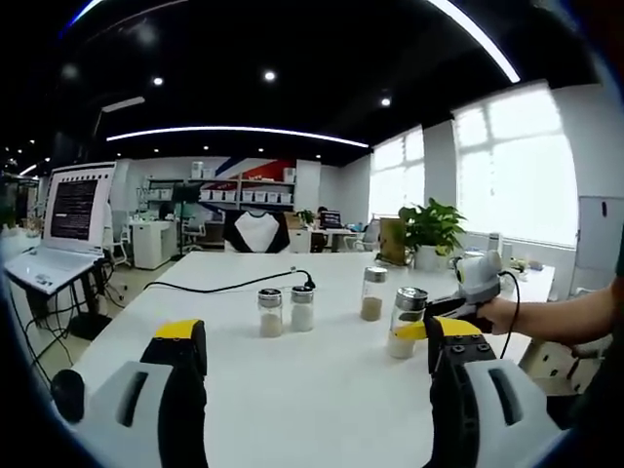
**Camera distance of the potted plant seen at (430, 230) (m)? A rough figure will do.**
~0.9m

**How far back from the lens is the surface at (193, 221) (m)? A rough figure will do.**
~4.5m

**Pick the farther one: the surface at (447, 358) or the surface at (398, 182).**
the surface at (398, 182)

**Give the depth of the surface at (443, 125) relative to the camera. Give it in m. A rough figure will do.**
~2.3m

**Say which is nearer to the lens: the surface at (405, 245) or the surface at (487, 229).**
the surface at (405, 245)

